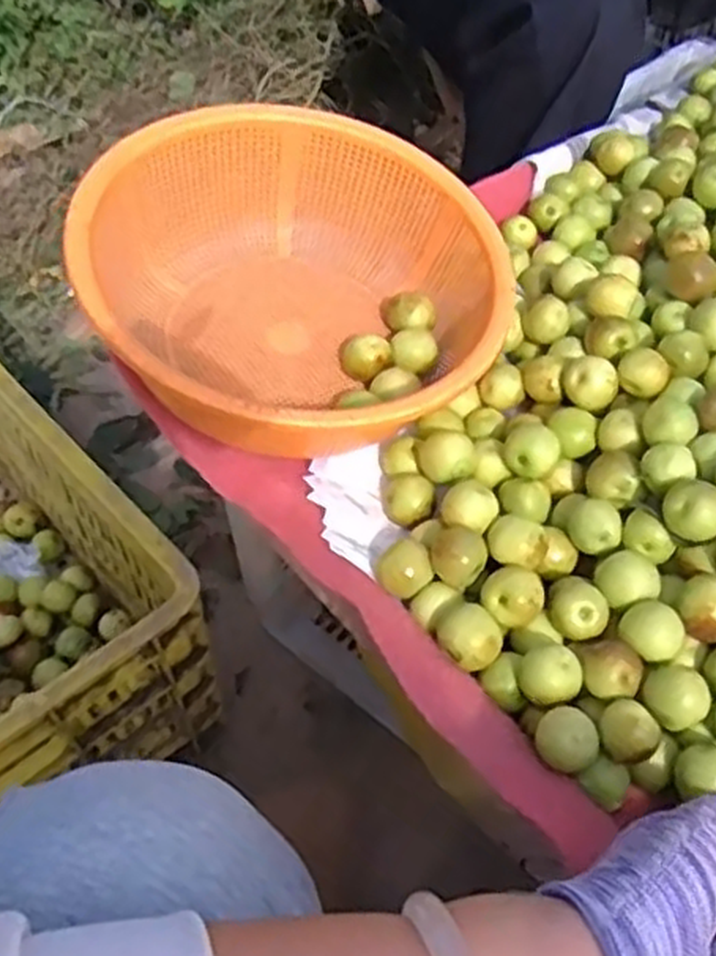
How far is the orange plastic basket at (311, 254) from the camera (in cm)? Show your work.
Edge pixels: (67, 279), (516, 282)
Physical span: about 29.4 cm
Span in the image = sqrt((516 - 67)^2 + (282 - 279)^2) = 449 px
Focal length: about 910 px
Distance from the camera = focal length * physical span / span in the image = 910 * 29.4 / 449 = 59.6 cm
